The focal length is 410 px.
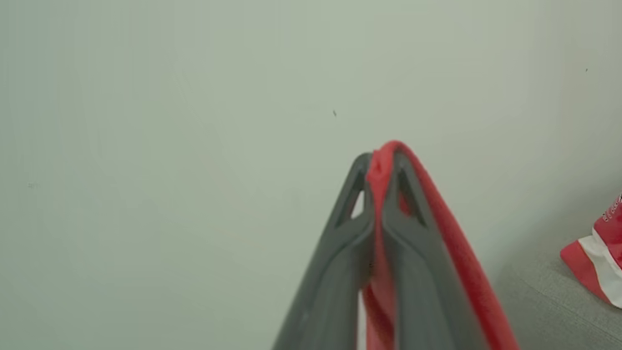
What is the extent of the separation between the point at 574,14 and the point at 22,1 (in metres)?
0.899

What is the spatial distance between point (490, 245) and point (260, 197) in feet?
1.621

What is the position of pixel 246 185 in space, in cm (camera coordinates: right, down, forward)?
(-8.5, 1.3, 57.4)

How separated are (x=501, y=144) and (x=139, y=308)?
2.153 feet

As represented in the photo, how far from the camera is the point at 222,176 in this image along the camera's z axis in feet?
1.832

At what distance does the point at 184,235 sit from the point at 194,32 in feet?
0.846

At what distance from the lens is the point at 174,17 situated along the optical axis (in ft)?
1.612

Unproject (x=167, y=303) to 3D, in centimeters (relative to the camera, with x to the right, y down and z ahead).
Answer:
(-18.6, 16.9, 57.1)

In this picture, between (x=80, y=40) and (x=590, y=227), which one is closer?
(x=80, y=40)

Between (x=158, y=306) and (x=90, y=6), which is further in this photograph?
(x=158, y=306)

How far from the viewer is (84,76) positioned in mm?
476

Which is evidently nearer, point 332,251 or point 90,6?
point 332,251

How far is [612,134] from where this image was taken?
34.31 inches

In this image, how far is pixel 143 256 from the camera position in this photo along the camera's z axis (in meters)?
0.546

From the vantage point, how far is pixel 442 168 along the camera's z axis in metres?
0.695

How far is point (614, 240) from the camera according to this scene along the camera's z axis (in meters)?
0.485

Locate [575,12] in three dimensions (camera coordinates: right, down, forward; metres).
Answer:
(0.544, -0.335, 0.733)

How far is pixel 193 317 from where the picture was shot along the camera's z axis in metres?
0.589

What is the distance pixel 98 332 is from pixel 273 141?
32.2 centimetres

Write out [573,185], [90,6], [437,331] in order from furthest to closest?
[573,185]
[90,6]
[437,331]

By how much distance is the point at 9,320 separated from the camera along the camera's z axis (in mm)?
508

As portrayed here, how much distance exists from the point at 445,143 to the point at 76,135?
0.538m

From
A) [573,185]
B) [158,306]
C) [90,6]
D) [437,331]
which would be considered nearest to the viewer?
[437,331]
